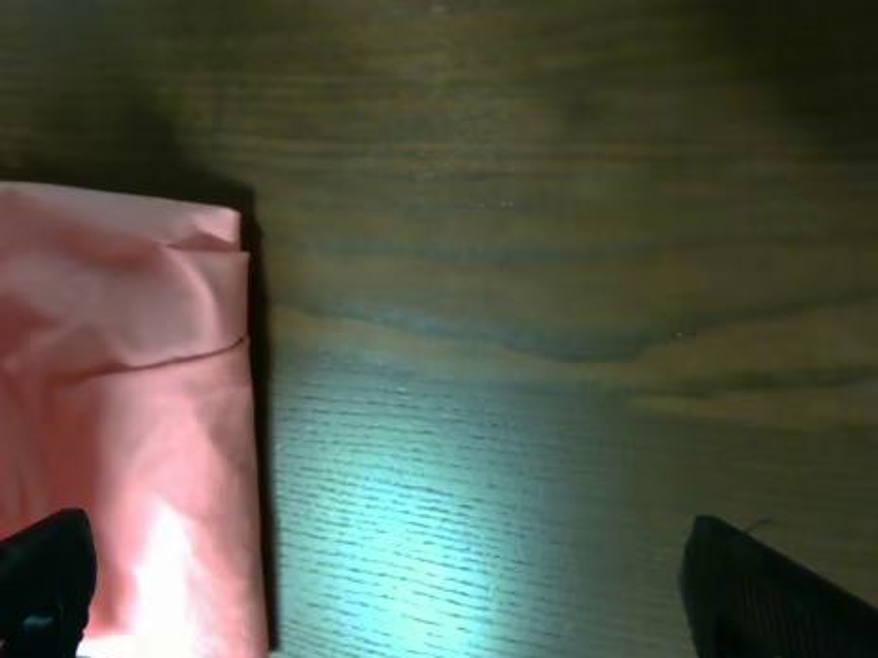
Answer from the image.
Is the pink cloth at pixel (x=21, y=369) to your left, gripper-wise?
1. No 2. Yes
2.
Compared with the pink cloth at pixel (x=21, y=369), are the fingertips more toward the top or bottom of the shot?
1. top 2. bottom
2.
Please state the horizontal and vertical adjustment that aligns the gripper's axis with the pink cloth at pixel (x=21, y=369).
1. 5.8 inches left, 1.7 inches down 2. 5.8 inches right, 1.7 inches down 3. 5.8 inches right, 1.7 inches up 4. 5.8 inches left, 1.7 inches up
1.
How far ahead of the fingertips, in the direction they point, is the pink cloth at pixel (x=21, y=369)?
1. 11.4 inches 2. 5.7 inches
2.
